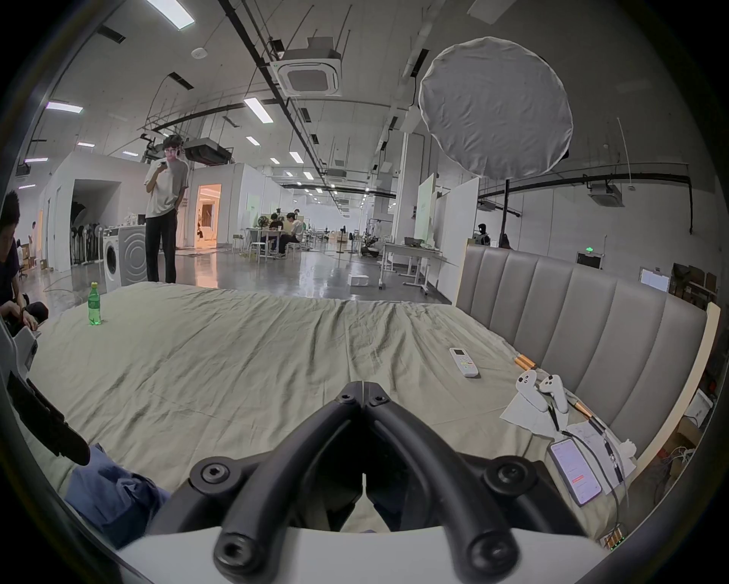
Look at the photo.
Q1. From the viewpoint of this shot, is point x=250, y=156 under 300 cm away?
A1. Nope

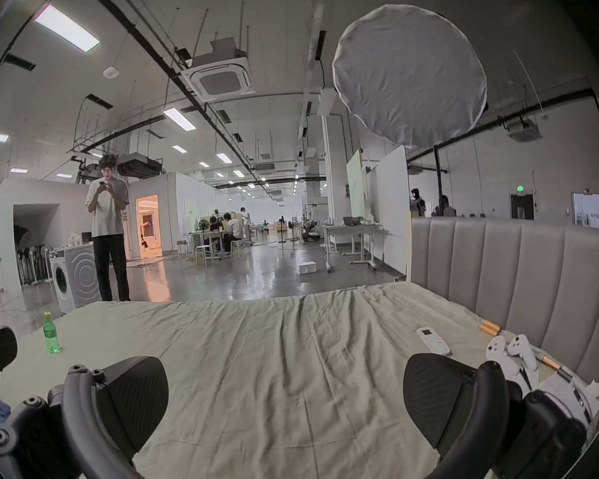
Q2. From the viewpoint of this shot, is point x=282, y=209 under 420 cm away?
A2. Nope

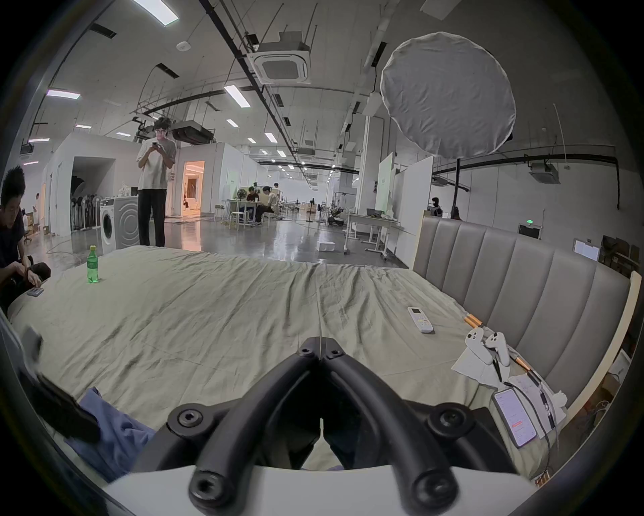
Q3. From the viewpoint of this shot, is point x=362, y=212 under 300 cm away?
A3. Nope

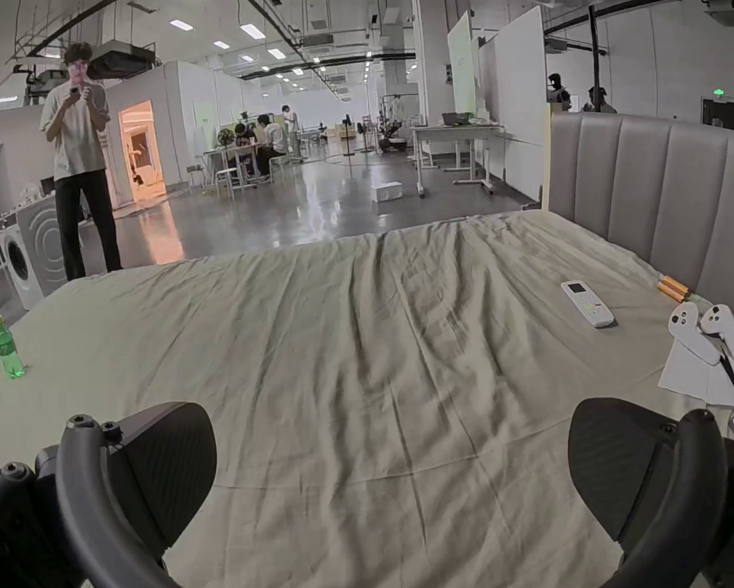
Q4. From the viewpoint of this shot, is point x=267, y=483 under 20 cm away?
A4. Nope

